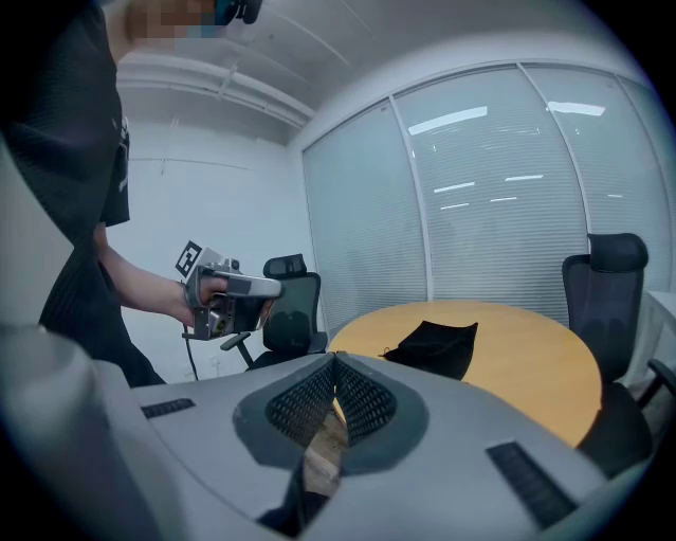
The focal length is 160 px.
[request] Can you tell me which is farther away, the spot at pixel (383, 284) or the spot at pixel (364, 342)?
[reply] the spot at pixel (383, 284)
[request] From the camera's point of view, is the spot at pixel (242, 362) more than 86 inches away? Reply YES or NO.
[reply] NO
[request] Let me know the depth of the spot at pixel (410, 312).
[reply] roughly 31.1 inches
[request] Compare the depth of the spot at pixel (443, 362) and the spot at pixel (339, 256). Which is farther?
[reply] the spot at pixel (339, 256)
